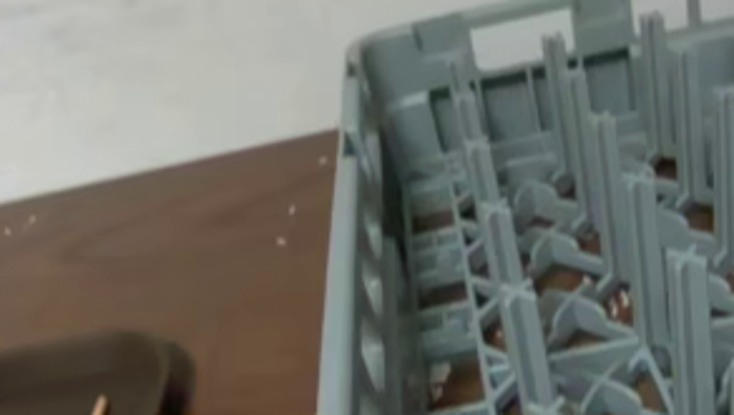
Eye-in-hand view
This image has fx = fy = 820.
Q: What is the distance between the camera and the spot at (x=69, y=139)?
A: About 629 mm.
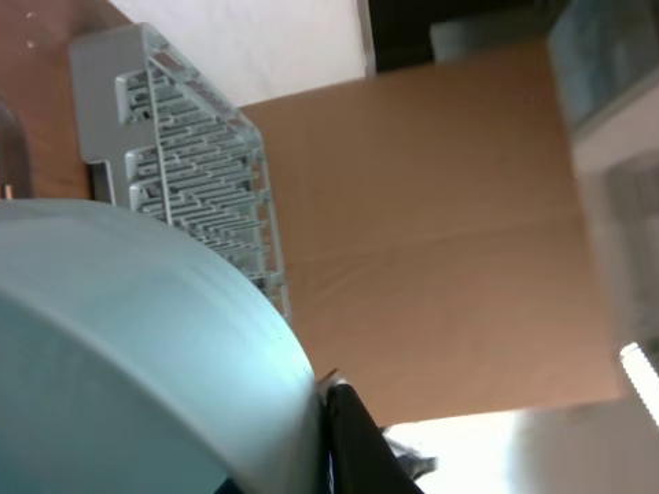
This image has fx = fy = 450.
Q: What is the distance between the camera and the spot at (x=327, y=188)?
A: About 1087 mm.
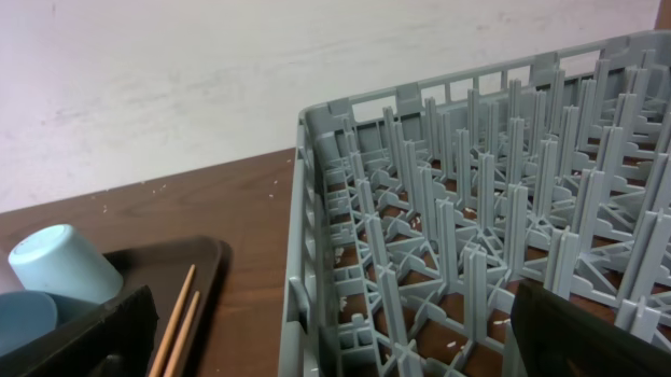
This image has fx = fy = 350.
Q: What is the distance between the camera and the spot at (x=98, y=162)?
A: About 610 mm.
